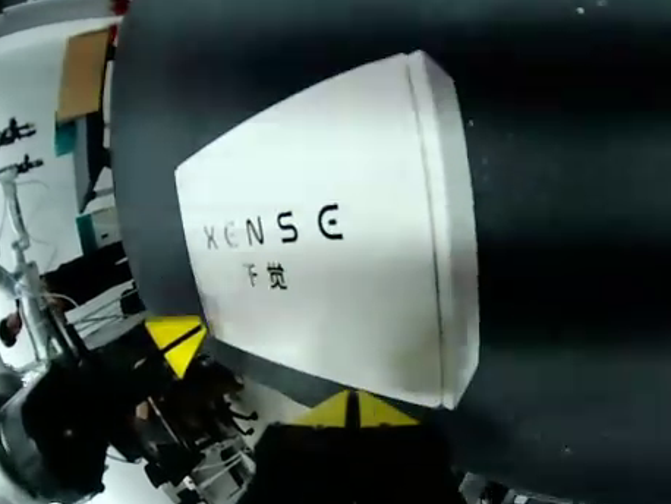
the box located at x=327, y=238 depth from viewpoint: 5.2 inches
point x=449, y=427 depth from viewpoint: 6.5 inches
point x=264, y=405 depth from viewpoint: 79.1 inches
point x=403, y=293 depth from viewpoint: 4.6 inches
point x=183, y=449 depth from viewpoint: 72.2 inches
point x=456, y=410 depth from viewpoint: 6.3 inches
